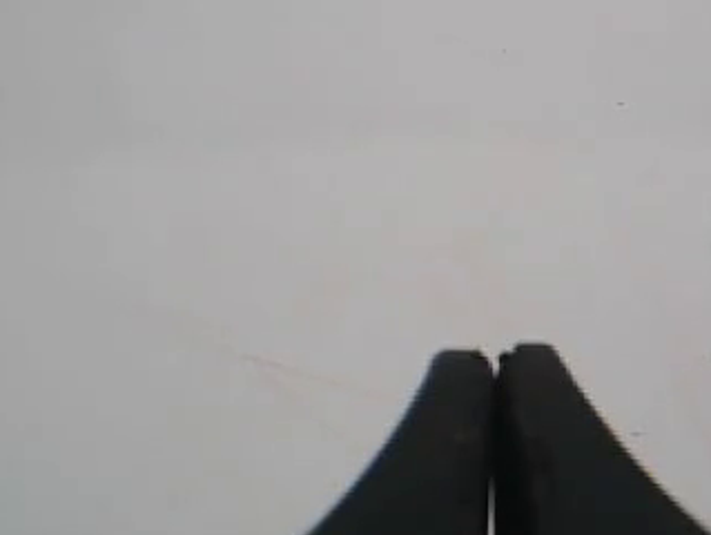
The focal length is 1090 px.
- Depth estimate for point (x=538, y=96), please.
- About 0.502 metres.
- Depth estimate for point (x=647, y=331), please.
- About 0.382 metres.
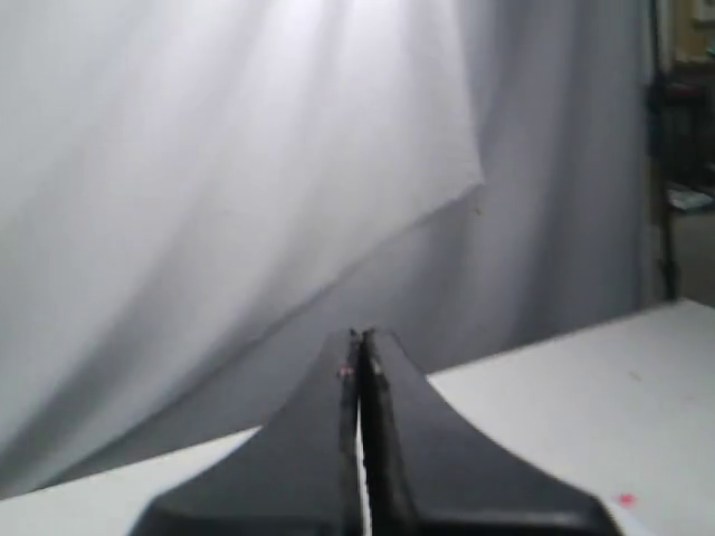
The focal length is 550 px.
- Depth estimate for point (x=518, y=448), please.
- About 0.626 metres.
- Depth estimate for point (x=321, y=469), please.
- About 0.064 metres.
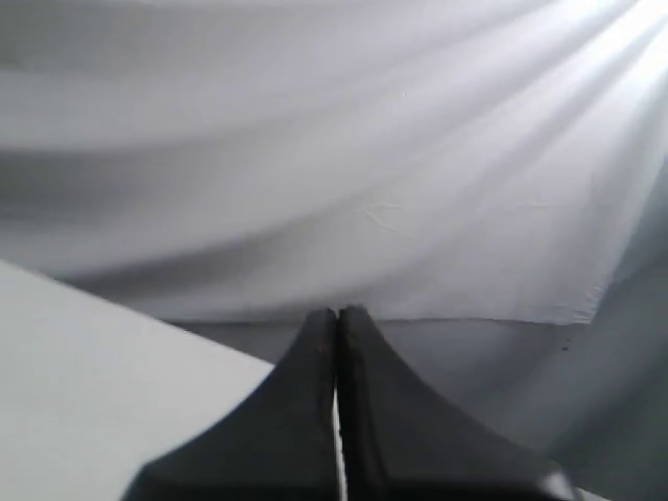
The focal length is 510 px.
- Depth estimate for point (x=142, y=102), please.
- About 0.806 metres.
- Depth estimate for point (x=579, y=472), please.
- About 1.143 metres.
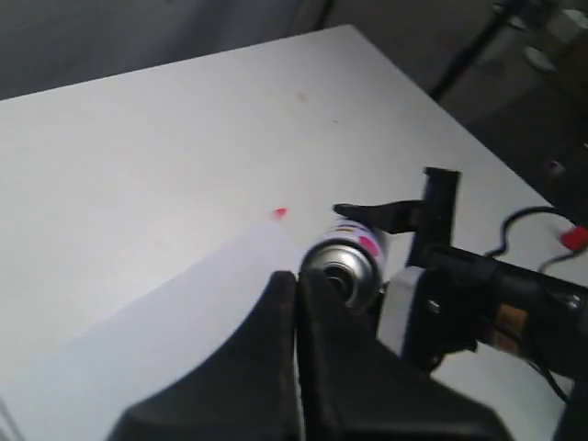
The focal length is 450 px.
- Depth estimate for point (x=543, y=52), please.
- About 2.645 metres.
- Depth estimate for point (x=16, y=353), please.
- About 0.373 metres.
